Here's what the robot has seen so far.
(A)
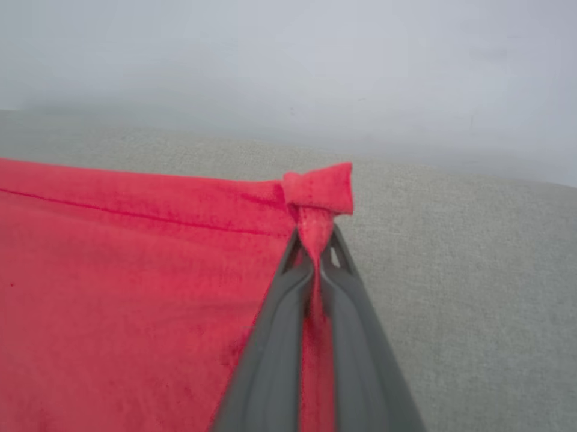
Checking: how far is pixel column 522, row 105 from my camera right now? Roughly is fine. 358 mm
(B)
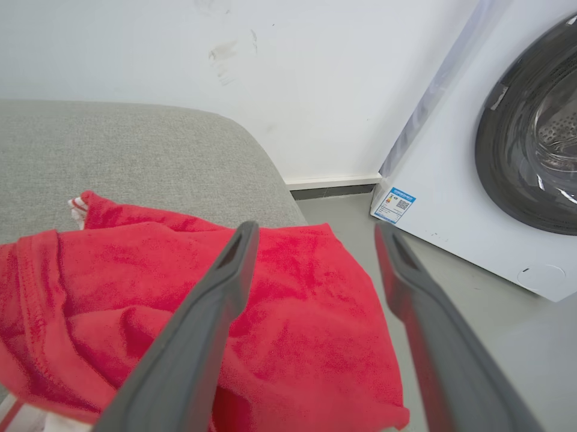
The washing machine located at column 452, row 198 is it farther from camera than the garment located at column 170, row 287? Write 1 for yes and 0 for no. 1
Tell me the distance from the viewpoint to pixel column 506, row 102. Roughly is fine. 471 mm
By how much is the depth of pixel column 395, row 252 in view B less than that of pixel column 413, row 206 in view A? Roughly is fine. 196 mm
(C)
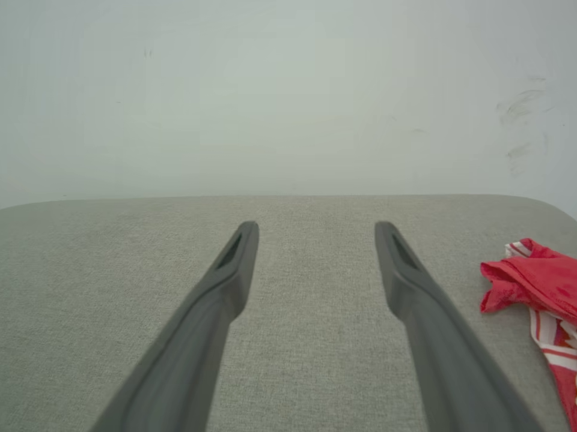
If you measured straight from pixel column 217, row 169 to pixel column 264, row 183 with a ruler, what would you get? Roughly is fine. 114 mm
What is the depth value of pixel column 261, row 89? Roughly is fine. 602 mm
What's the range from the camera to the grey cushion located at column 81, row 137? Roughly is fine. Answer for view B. 283 mm
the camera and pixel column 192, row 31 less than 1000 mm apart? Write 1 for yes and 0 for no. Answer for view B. 1
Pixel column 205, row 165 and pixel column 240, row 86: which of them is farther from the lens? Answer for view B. pixel column 240, row 86
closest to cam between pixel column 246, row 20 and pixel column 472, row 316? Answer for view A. pixel column 472, row 316
